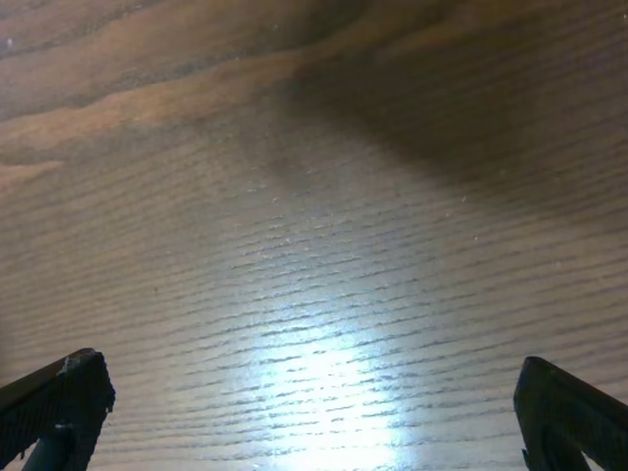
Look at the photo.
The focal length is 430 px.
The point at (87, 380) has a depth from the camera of 8.7 centimetres.
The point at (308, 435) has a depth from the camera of 18.1 centimetres.
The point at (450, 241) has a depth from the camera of 15.8 centimetres.
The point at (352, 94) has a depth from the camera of 15.6 centimetres.
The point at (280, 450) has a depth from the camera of 18.5 centimetres.
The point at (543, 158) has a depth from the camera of 14.8 centimetres.
